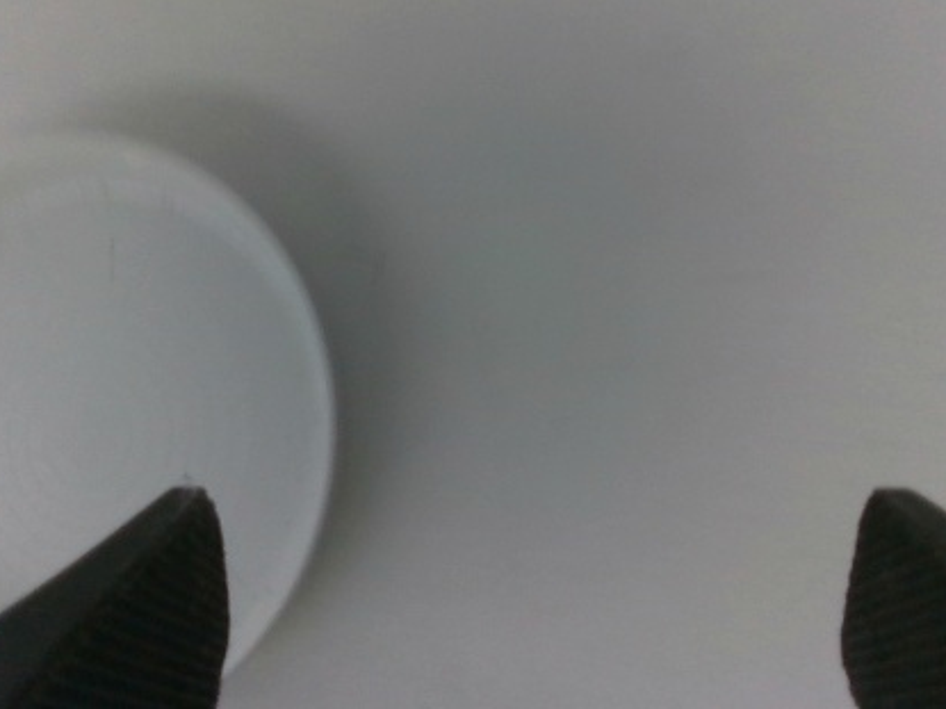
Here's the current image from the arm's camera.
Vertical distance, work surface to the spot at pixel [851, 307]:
0.0 centimeters
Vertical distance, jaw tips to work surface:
20.9 centimeters
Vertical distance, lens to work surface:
32.8 centimeters
